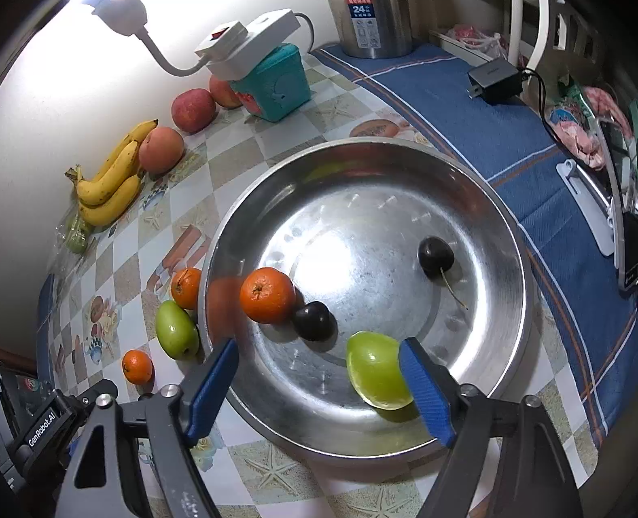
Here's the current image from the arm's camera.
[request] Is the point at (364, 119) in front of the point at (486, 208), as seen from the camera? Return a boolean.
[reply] false
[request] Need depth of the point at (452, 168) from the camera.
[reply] ~155 mm
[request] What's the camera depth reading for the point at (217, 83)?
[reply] ~274 mm
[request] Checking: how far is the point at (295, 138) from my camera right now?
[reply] ~249 mm
